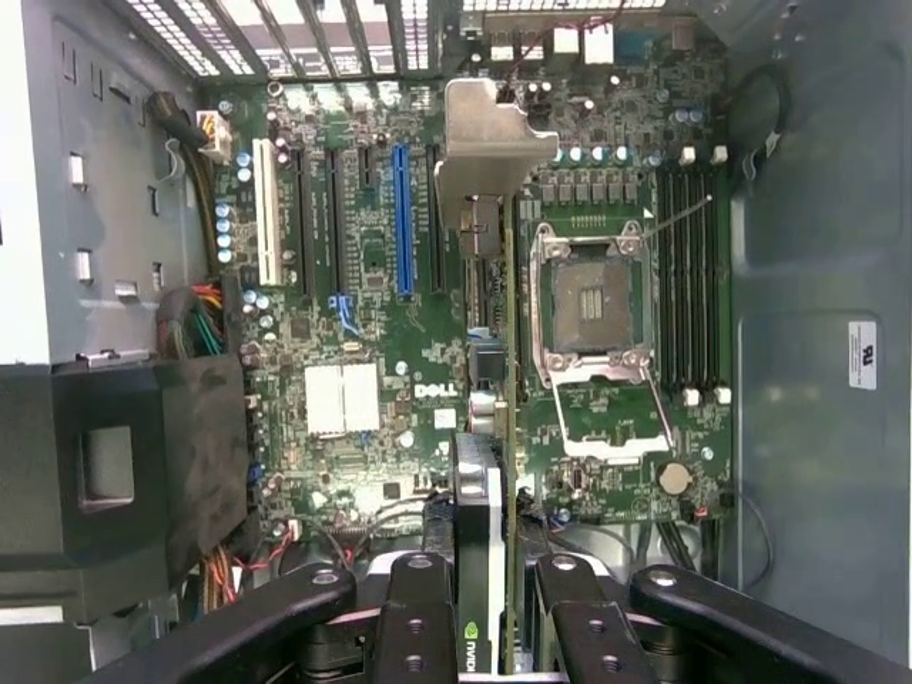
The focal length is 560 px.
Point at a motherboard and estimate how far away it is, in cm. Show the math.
Position in the image: (365, 312)
Endpoints: (243, 302), (727, 276)
Size in pixels = √((727 - 243)² + (302 - 276)²) = 485 px
Real size ≈ 30.2 cm
Depth = focal length × real size / size in pixels = 560 × 30.2 / 485 = 34.9 cm
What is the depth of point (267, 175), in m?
0.333
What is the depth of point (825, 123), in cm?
26.5
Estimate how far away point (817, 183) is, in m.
0.274
